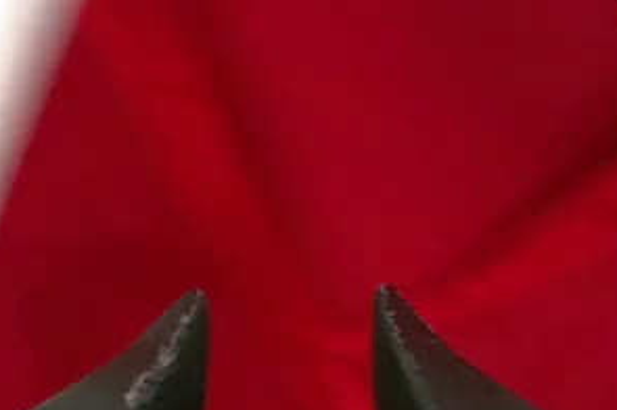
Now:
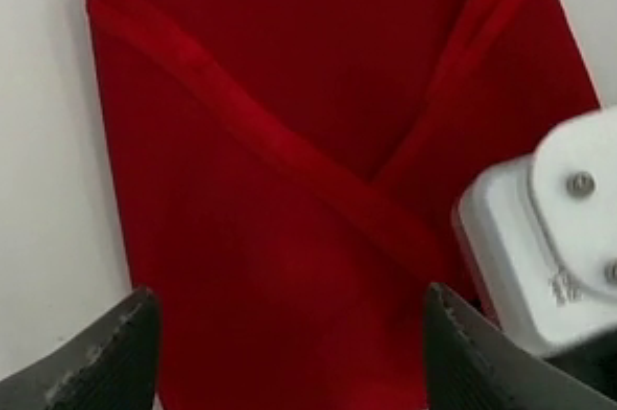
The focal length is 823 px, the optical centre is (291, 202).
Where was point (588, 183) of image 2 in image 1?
moved
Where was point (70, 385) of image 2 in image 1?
on the gripper
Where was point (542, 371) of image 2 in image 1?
on the gripper
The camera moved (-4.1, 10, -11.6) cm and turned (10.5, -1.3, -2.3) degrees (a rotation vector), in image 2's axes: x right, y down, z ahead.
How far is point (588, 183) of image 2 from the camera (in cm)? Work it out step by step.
In image 1: it moved, so can't triangulate
Depth: about 17.8 cm
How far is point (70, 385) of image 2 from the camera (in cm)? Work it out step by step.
In image 1: it moves with the camera, so can't triangulate
Depth: about 10.0 cm
